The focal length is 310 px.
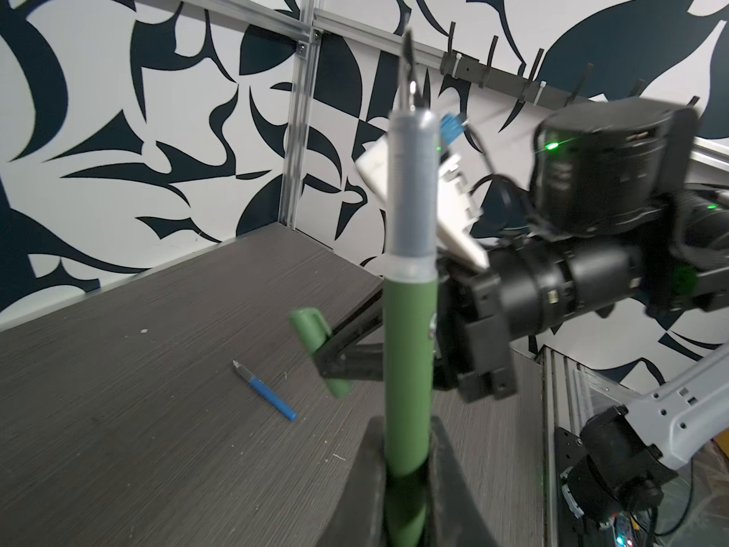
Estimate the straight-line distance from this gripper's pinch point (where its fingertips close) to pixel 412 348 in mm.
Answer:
45

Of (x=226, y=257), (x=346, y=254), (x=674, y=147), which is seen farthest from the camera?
(x=346, y=254)

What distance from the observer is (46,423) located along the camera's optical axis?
37.8 centimetres

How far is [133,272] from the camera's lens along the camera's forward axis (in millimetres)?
604

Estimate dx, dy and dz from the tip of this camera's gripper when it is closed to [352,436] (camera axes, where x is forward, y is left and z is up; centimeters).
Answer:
(32.9, 2.4, -15.7)

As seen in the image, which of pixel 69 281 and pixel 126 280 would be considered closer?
pixel 69 281

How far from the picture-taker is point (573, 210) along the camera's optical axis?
5.85 inches

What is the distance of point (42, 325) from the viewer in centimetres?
46.9

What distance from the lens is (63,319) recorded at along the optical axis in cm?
48.2

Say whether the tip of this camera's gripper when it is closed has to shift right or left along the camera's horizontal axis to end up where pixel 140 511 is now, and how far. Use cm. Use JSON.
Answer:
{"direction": "left", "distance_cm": 22.3}

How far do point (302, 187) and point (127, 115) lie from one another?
15.56 inches

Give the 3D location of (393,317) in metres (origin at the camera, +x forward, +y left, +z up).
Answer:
(0.063, -0.007, -0.008)

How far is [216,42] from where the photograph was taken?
21.37 inches

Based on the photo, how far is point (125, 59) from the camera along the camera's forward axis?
1.508ft

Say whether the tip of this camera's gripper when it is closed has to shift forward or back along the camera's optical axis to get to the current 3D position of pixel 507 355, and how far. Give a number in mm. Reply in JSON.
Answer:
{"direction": "forward", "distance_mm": 51}

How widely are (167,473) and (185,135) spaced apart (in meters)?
0.489

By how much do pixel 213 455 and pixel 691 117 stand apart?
19.22 inches

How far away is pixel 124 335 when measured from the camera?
1.578 feet

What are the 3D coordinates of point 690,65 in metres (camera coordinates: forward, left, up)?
(0.390, -0.495, 0.295)

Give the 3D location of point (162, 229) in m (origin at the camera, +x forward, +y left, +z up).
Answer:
(0.616, 0.367, 0.079)

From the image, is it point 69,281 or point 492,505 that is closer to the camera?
point 492,505

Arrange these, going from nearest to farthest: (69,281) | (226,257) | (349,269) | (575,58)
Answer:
1. (575,58)
2. (69,281)
3. (226,257)
4. (349,269)

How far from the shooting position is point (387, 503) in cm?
7.6

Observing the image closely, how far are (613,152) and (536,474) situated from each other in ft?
1.529

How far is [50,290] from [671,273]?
72.7cm

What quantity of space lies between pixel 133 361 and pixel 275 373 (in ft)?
0.587

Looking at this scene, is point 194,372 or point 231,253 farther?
point 231,253
